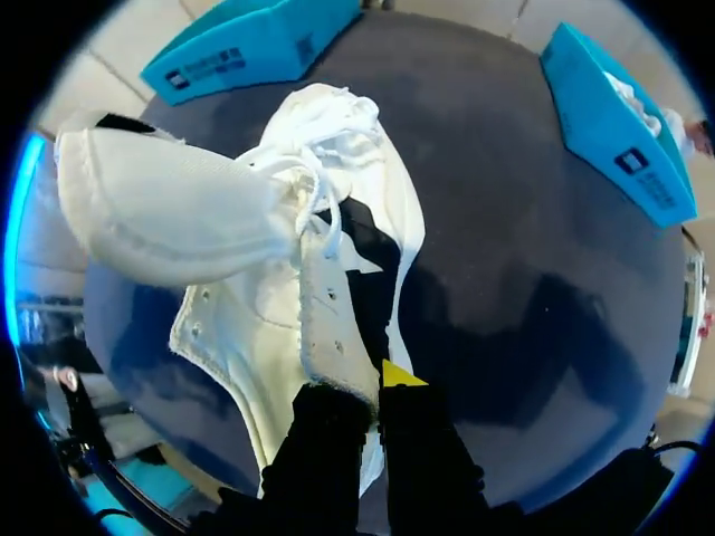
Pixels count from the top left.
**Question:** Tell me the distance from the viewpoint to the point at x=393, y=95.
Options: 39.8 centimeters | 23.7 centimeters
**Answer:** 23.7 centimeters

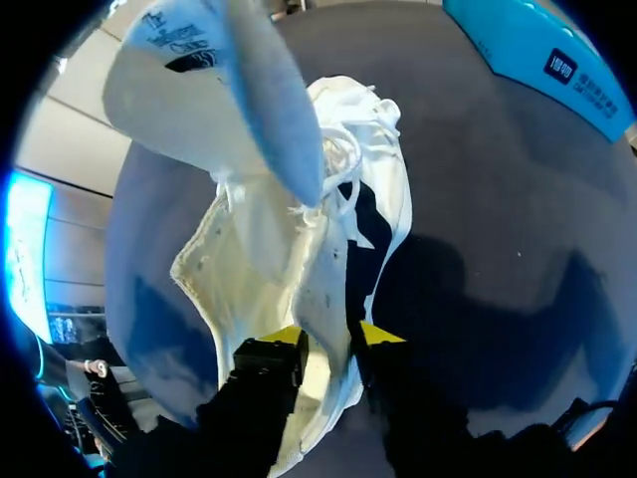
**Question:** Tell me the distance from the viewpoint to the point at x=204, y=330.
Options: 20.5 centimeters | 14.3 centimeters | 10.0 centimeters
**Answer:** 20.5 centimeters

